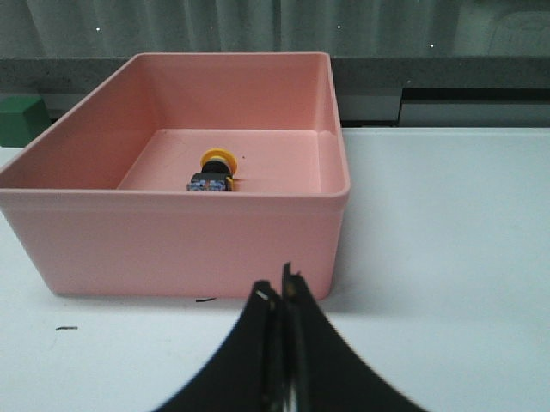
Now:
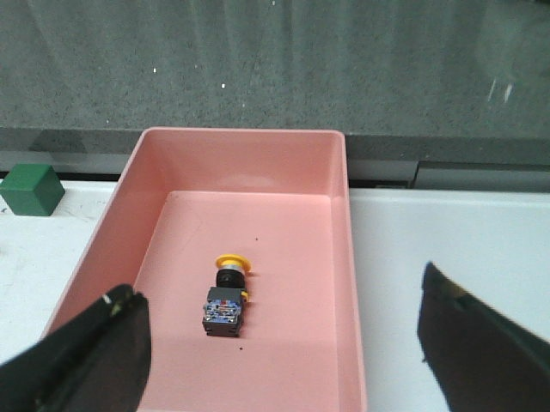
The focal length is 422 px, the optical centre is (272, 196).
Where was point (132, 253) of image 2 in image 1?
[117, 155]
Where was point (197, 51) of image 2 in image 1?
[190, 25]
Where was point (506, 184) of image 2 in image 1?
[487, 118]
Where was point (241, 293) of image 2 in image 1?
[226, 177]
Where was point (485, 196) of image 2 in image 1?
[468, 129]
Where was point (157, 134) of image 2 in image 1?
[147, 60]
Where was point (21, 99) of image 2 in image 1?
[19, 47]
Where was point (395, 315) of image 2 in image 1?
[385, 204]
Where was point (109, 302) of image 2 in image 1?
on the gripper
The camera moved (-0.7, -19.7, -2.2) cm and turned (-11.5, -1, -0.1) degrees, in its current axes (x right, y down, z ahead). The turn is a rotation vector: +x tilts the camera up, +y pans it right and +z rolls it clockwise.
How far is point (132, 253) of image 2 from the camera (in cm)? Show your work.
Same point in image 1: (117, 155)
Lens distortion: small
Without the rotation = (117, 155) rotated by (11.5, 1, 0.1) degrees = (119, 67)
Parallax in y = 67 − 253 = -186 px
Pixels from centre = 67 − 196 = -129 px
Depth = (focal length × move down − pixels from centre × move ahead) ÷ parallax = (422 × (-19.7) − (-129) × (-2.2)) ÷ (-186) = (-8313.4 − 283.8) ÷ (-186) = -8597.2 ÷ (-186) = 46.2 cm
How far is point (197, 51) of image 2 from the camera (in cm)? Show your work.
Same point in image 1: (190, 25)
Lens distortion: small
Without the rotation = (190, 25) rotated by (11.5, 1, 0.1) degrees = (189, -83)
Parallax in y = -83 − 51 = -134 px
Pixels from centre = -83 − 196 = -279 px
Depth = (focal length × move down − pixels from centre × move ahead) ÷ parallax = (422 × (-19.7) − (-279) × (-2.2)) ÷ (-134) = (-8313.4 − 613.8) ÷ (-134) = -8927.2 ÷ (-134) = 66.6 cm
